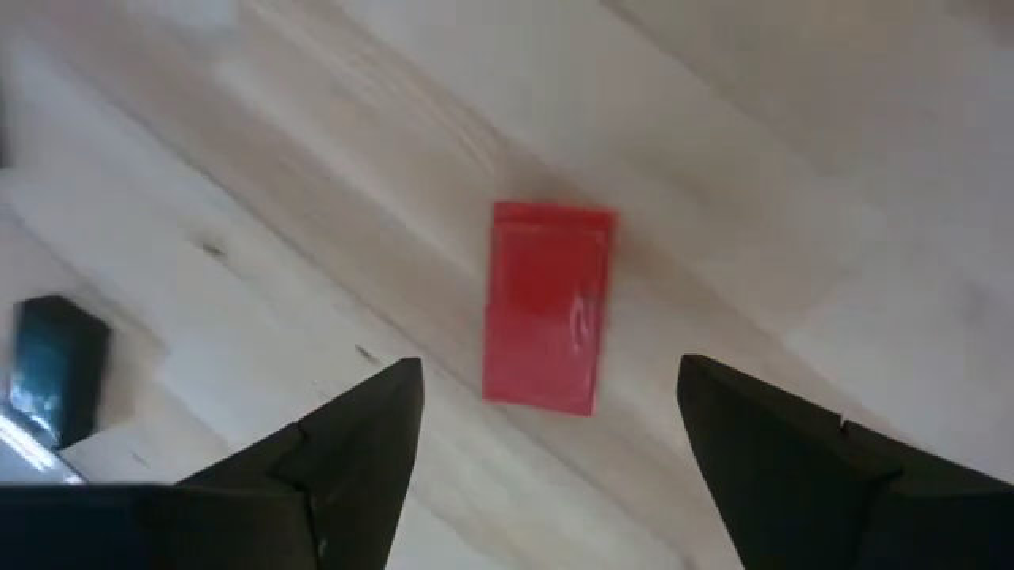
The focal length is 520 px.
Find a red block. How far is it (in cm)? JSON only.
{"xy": [550, 238], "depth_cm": 14.3}
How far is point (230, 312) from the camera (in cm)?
20.3
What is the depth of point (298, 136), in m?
0.176
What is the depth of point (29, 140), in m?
0.212
